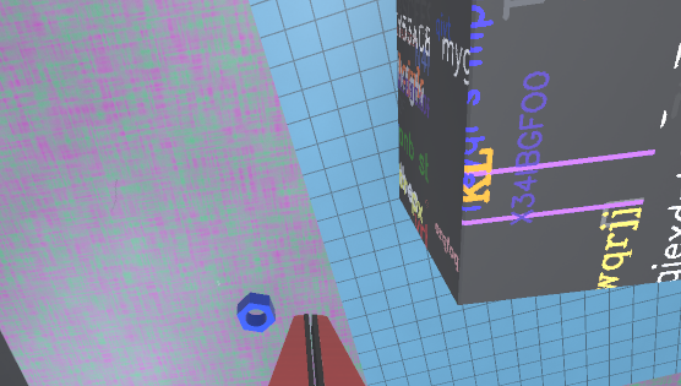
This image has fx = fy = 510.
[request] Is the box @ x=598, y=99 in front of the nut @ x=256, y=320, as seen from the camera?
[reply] Yes.
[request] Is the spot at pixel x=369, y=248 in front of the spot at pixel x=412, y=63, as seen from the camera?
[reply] No.
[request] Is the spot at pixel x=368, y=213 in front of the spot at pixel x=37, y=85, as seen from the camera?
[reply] No.
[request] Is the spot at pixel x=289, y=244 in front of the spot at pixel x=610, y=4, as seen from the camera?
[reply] No.
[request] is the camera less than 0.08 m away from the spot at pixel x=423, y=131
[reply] No.
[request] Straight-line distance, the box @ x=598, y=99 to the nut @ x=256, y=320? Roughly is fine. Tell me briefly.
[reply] It's about 0.20 m.
